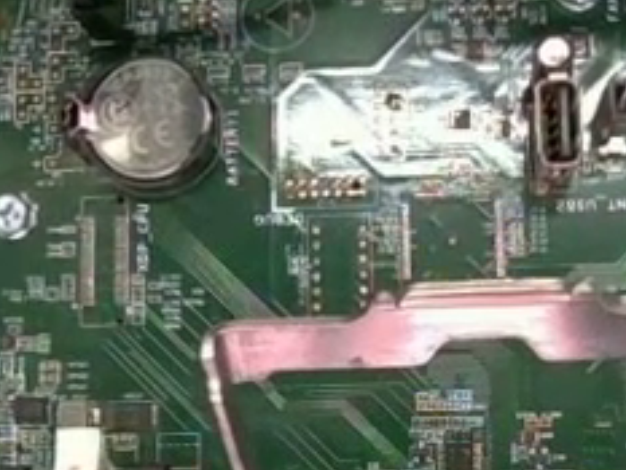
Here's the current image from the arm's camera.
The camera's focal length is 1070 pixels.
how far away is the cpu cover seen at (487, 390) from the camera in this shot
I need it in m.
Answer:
0.169m
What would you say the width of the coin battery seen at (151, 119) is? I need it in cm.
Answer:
2.3cm
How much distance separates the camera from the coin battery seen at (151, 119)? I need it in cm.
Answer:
17.0cm
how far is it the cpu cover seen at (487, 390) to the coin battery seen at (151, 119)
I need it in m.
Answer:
0.069m
